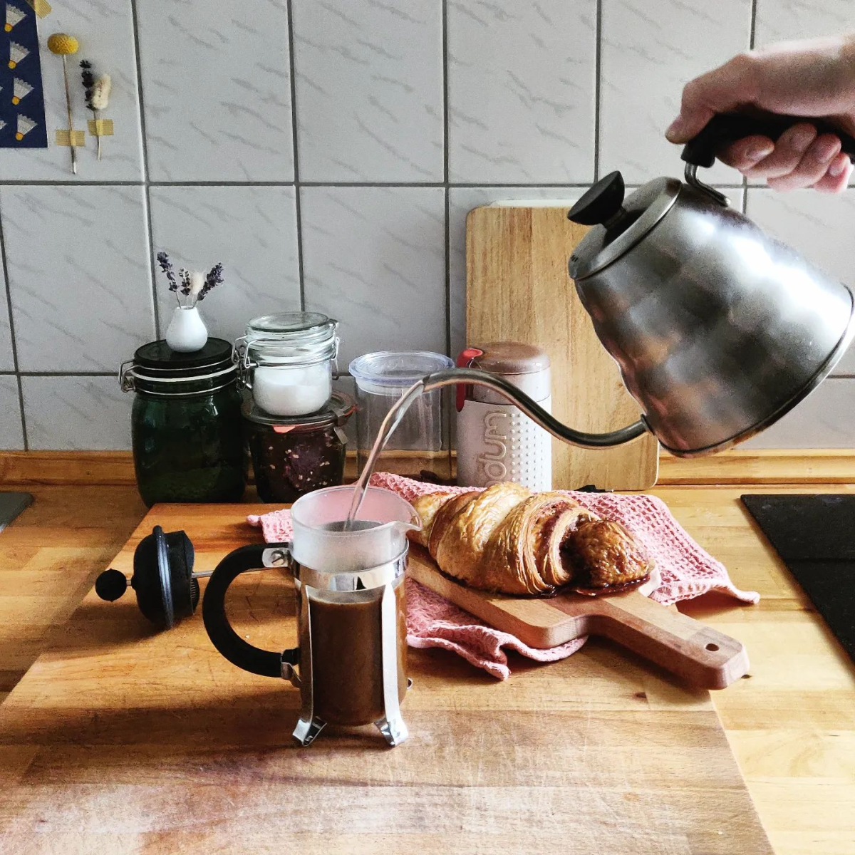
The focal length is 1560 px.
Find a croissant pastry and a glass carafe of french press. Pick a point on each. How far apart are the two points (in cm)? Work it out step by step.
Croissant pastry: at (527, 543), depth ≈ 112.4 cm
Glass carafe of french press: at (333, 610), depth ≈ 98.0 cm
Difference across the image ≈ 13.5 cm
Depth difference = 112.4 − 98.0 = 14.4 cm
Distance = √(difference across the image² + depth difference²) = √(13.5² + 14.4²) = 19.7 cm
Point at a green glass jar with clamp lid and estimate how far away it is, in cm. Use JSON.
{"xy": [187, 424], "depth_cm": 129.1}
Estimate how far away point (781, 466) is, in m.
1.396
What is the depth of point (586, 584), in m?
1.117
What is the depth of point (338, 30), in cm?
129.7
